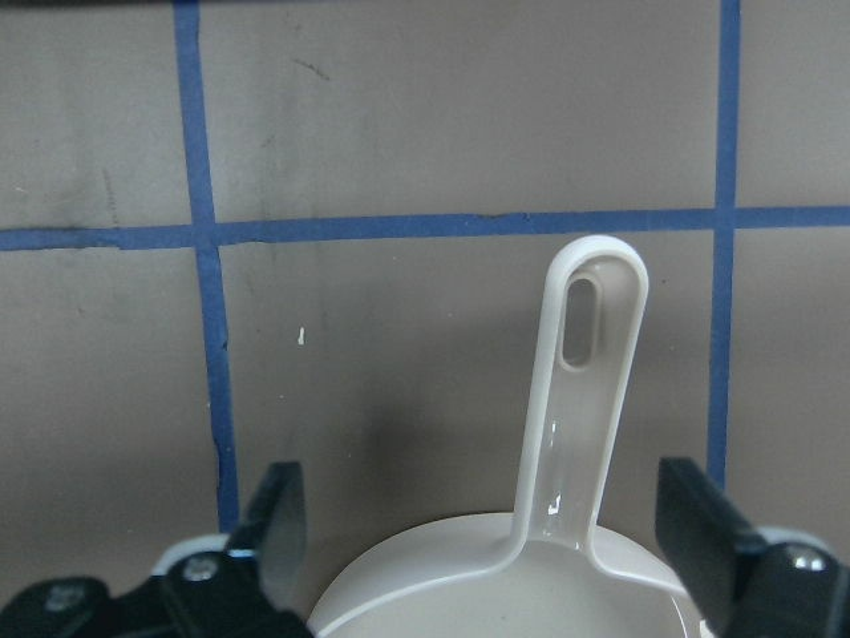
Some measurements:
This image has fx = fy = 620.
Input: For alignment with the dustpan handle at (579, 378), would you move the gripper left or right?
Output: right
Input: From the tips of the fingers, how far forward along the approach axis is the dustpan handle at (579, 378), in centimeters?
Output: 13.8
